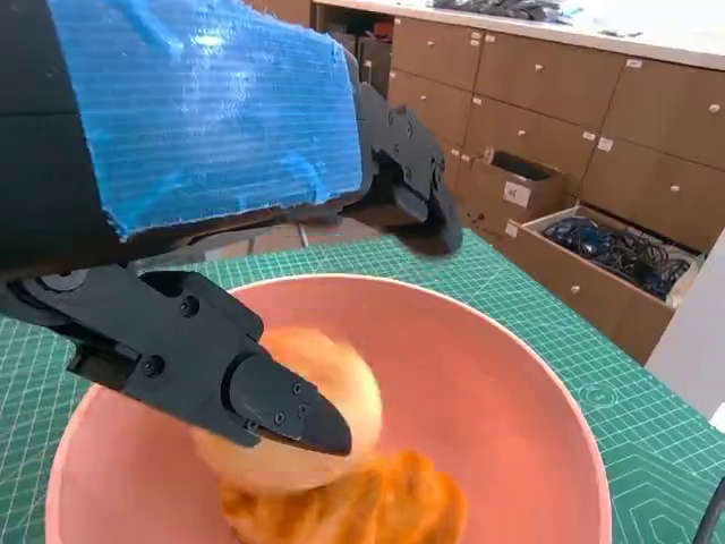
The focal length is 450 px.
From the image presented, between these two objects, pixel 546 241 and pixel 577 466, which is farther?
pixel 546 241

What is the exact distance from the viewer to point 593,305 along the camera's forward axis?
59.19 inches

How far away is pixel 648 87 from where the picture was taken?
1477 mm

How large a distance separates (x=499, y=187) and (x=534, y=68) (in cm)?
48.3

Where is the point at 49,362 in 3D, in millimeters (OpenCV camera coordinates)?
(-217, 61, 306)

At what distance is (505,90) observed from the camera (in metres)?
1.886

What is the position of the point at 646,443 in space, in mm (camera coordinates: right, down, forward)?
(185, 109, 285)

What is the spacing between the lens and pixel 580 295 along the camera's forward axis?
1.530 meters

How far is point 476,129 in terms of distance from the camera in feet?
6.728

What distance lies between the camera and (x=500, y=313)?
0.397 meters

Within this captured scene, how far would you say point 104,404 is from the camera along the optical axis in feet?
0.564

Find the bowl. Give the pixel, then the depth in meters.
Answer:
(532, 385), 0.221 meters

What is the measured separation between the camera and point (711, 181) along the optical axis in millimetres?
1421

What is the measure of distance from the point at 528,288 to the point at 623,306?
1194 millimetres

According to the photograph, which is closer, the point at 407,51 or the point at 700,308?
the point at 700,308

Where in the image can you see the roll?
(330, 380)

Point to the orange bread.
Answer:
(390, 511)

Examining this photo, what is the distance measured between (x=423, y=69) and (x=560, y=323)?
215.9cm

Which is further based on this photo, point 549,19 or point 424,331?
point 549,19

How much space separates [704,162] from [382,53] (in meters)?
1.874
